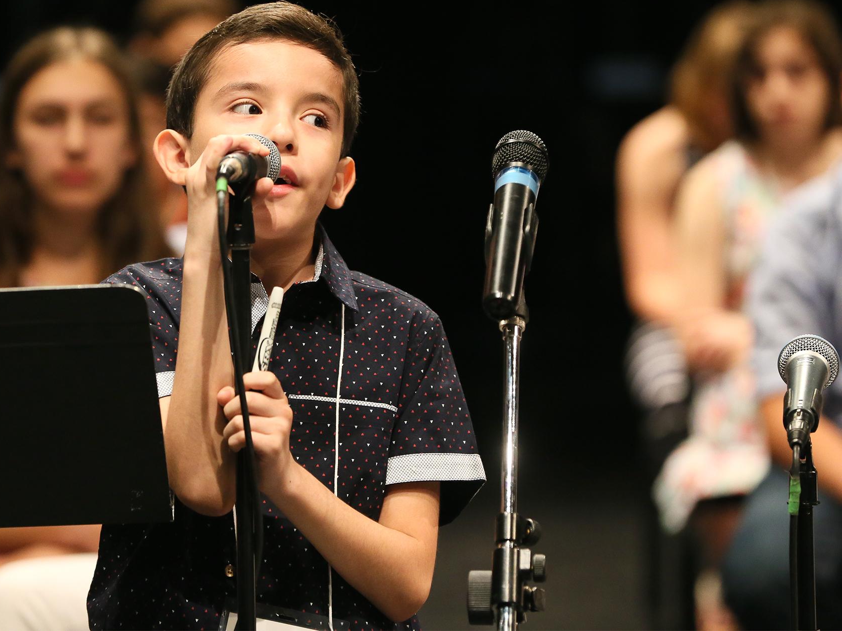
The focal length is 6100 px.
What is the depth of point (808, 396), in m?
5.32
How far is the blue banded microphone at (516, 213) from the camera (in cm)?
524.6
